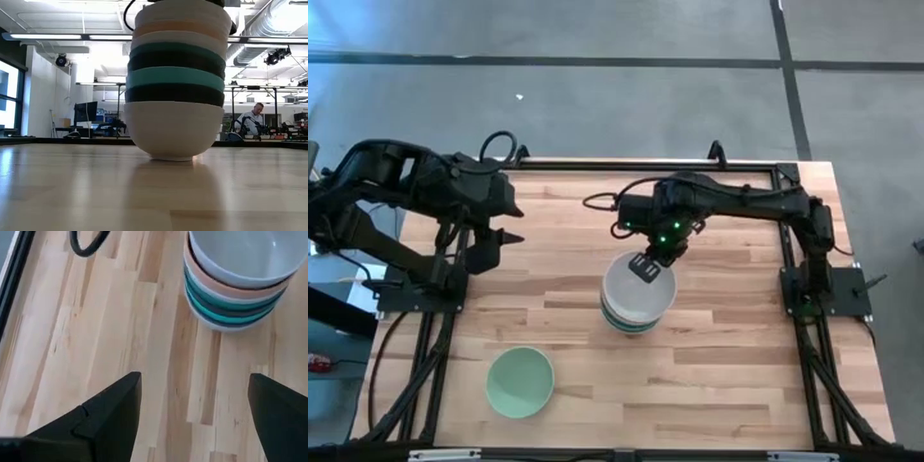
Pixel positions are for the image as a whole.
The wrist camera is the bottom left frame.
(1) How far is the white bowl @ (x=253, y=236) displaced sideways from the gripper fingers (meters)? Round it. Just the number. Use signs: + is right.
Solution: 0.09
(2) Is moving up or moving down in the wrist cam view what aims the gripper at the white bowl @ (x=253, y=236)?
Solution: up
